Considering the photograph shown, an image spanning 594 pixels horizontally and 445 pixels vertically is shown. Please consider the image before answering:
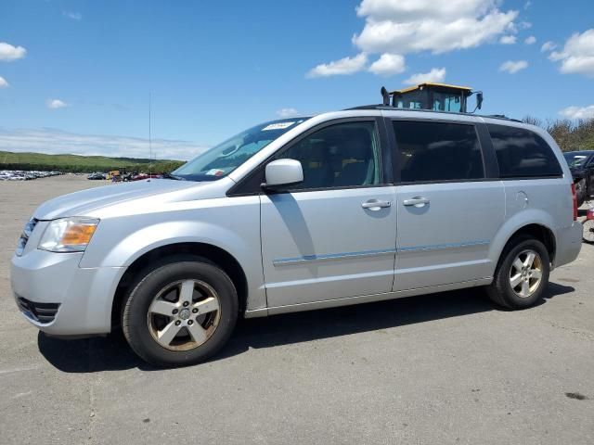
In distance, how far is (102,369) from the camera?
3.44 m

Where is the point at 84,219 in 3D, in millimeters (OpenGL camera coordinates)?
(-1410, 22, -3199)

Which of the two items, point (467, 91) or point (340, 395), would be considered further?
point (467, 91)

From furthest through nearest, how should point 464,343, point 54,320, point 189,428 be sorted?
1. point 464,343
2. point 54,320
3. point 189,428

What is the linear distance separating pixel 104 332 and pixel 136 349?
0.81ft

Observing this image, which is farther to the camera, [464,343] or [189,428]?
[464,343]

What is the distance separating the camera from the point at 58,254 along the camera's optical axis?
316cm

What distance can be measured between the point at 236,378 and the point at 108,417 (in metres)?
0.85

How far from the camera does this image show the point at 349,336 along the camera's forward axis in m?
4.14

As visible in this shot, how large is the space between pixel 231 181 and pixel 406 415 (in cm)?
198

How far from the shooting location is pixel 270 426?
2717 mm

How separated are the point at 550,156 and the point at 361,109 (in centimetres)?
235

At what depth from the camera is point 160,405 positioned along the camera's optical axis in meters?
2.93

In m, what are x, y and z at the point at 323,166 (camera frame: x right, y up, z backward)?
(0.21, 0.45, -3.90)

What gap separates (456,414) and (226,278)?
5.76 feet

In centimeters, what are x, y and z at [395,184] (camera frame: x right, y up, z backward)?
(84, 33, -410)

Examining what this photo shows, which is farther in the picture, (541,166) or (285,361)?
(541,166)

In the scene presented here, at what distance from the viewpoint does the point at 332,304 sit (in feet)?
13.0

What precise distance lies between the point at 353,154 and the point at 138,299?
2.05 meters

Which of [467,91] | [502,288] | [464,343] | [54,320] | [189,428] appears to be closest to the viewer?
[189,428]

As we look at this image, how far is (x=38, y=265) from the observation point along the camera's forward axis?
3168 millimetres

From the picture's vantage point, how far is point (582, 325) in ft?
14.7

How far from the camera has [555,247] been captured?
508 centimetres
